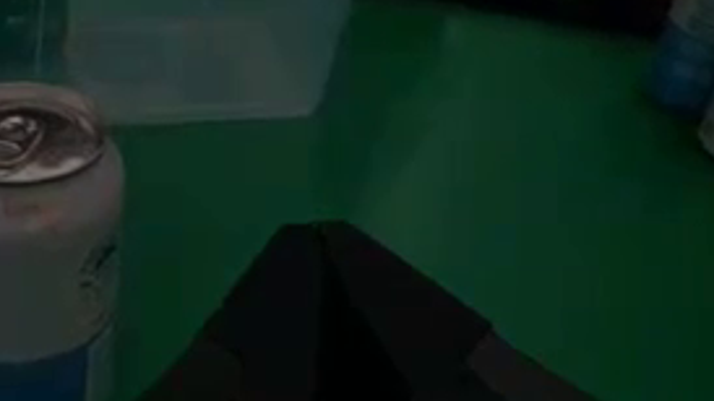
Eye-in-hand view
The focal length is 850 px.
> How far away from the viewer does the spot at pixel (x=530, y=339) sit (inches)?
15.6 in
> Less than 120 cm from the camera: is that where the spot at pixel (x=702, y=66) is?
yes
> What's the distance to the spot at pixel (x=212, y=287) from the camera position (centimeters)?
38.1 cm
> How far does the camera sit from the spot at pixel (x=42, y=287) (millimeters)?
231 mm
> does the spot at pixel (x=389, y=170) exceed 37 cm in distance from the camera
yes
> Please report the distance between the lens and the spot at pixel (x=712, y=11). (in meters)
0.572 m
